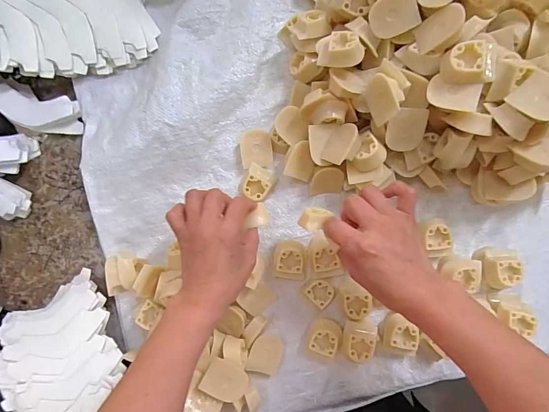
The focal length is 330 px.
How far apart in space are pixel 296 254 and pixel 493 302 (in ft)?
0.799

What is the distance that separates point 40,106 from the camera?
43.8cm

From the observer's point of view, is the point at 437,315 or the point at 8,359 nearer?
the point at 437,315

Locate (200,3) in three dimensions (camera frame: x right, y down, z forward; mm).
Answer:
(-94, -258, 426)

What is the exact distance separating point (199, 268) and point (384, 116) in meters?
0.238

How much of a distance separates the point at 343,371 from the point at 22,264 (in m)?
0.441

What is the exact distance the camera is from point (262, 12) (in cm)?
43.8

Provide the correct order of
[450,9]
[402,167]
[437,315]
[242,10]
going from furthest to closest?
[242,10] > [402,167] > [450,9] > [437,315]

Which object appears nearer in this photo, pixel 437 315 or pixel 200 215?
pixel 437 315

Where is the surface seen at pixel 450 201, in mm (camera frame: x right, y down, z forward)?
(222, -6, 421)

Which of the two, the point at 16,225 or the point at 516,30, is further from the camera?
the point at 16,225

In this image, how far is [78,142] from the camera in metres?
0.441

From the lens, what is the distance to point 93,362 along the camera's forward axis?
0.390 m

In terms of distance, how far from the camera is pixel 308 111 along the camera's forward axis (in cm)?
38.7

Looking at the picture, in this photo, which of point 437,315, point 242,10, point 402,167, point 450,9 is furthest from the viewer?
point 242,10

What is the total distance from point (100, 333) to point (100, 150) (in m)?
0.224

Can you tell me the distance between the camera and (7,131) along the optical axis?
0.452m

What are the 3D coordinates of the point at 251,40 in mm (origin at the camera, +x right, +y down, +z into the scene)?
(-30, -213, 433)

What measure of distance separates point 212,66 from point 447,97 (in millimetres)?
276

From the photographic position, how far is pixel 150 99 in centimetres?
41.8

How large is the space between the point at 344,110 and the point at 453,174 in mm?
163

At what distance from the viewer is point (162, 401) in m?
0.260

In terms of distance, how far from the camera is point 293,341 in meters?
0.420
